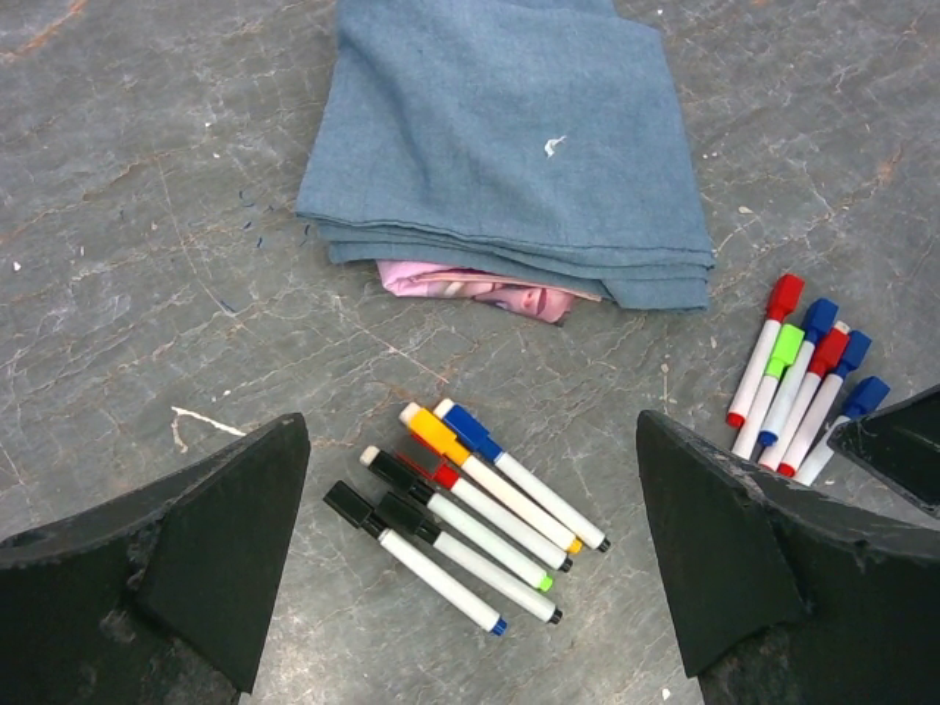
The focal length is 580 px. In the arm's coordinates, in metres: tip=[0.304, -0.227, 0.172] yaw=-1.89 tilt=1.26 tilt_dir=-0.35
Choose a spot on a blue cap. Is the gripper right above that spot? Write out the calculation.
Blue cap: at (870, 392)
Going straight down, the gripper lands at: (439, 500)
Gap right in the image ~ 0.247 m
Gap up in the image ~ 0.062 m
Image right, in the arm's axes = (cos(yaw), sin(yaw)) = (cos(-1.89), sin(-1.89)) = (-0.314, -0.949)
Image up, in the arm's axes = (-sin(yaw), cos(yaw)) = (0.949, -0.314)
Move = gap right * image right + gap up * image up = 0.247 * (-0.314, -0.949) + 0.062 * (0.949, -0.314) = (-0.019, -0.254) m
Goal = tip + move = (0.304, -0.227) + (-0.019, -0.254) = (0.285, -0.481) m
Distance to move = sqrt((-0.019)**2 + (-0.254)**2) = 0.255 m
Lined up (within 0.02 m)? 0.255 >= 0.02, so no
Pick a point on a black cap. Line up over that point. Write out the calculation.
Black cap: at (403, 514)
Going straight down, the gripper lands at: (439, 500)
Gap right in the image ~ -0.018 m
Gap up in the image ~ -0.007 m
Image right, in the arm's axes = (cos(yaw), sin(yaw)) = (cos(-1.89), sin(-1.89)) = (-0.314, -0.949)
Image up, in the arm's axes = (-sin(yaw), cos(yaw)) = (0.949, -0.314)
Move = gap right * image right + gap up * image up = -0.018 * (-0.314, -0.949) + (-0.007) * (0.949, -0.314) = (-0.001, 0.019) m
Goal = tip + move = (0.304, -0.227) + (-0.001, 0.019) = (0.303, -0.208) m
Distance to move = sqrt((-0.001)**2 + 0.019**2) = 0.019 m
Lined up to begin with (within 0.02 m)? 0.019 < 0.02, so yes
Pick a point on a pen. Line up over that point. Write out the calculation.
Pen: at (341, 498)
Going straight down, the gripper lands at: (439, 500)
Gap right in the image ~ -0.047 m
Gap up in the image ~ 0.000 m
Image right, in the arm's axes = (cos(yaw), sin(yaw)) = (cos(-1.89), sin(-1.89)) = (-0.314, -0.949)
Image up, in the arm's axes = (-sin(yaw), cos(yaw)) = (0.949, -0.314)
Move = gap right * image right + gap up * image up = -0.047 * (-0.314, -0.949) + 0.000 * (0.949, -0.314) = (0.015, 0.045) m
Goal = tip + move = (0.304, -0.227) + (0.015, 0.045) = (0.319, -0.182) m
Distance to move = sqrt(0.015**2 + 0.045**2) = 0.047 m
Lined up to begin with (within 0.02 m)? 0.047 >= 0.02, so no
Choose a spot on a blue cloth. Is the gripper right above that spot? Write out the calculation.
Blue cloth: at (432, 169)
Going straight down, the gripper lands at: (439, 500)
Gap right in the image ~ -0.010 m
Gap up in the image ~ 0.170 m
Image right, in the arm's axes = (cos(yaw), sin(yaw)) = (cos(-1.89), sin(-1.89)) = (-0.314, -0.949)
Image up, in the arm's axes = (-sin(yaw), cos(yaw)) = (0.949, -0.314)
Move = gap right * image right + gap up * image up = -0.010 * (-0.314, -0.949) + 0.170 * (0.949, -0.314) = (0.164, -0.044) m
Goal = tip + move = (0.304, -0.227) + (0.164, -0.044) = (0.468, -0.271) m
Distance to move = sqrt(0.164**2 + (-0.044)**2) = 0.170 m
Lined up (within 0.02 m)? 0.170 >= 0.02, so no
